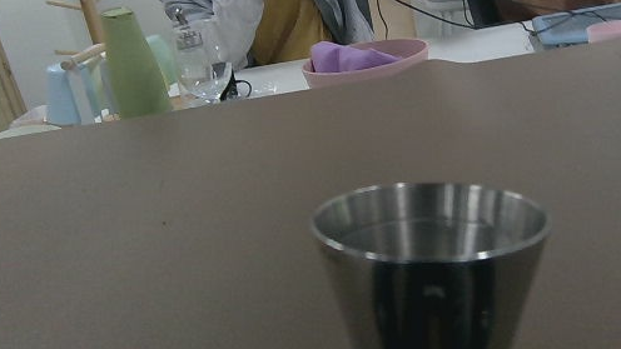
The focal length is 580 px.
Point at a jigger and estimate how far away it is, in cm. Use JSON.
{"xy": [430, 263], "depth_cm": 12.9}
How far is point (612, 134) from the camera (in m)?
0.439
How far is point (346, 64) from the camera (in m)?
0.859
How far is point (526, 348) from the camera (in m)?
0.250
